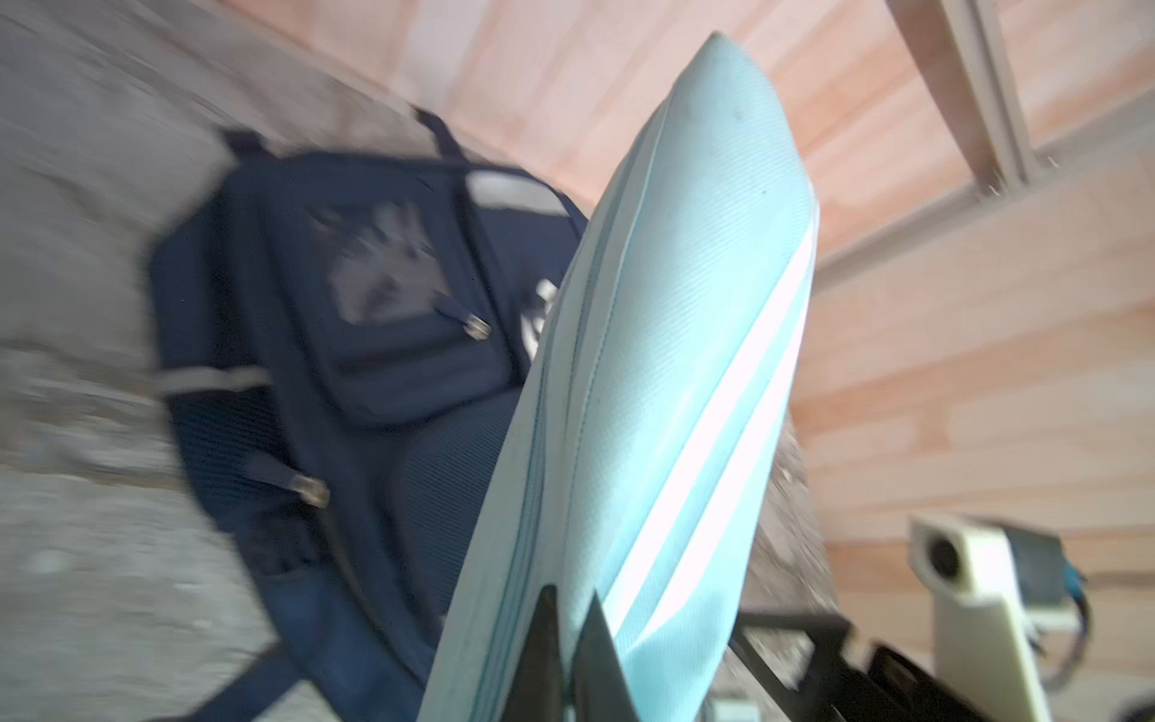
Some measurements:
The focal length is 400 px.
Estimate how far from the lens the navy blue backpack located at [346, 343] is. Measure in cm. 24.6 centimetres
